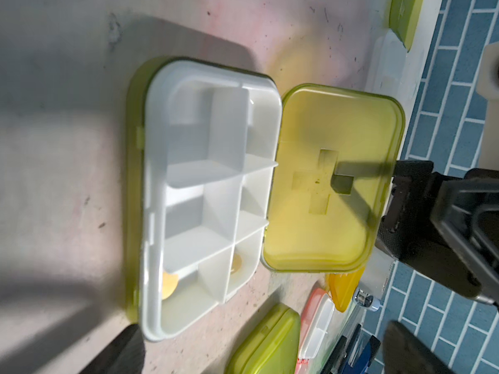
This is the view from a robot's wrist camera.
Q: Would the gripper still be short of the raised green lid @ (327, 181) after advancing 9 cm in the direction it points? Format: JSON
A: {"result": false}
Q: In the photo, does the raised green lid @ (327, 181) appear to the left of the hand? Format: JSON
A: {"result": false}
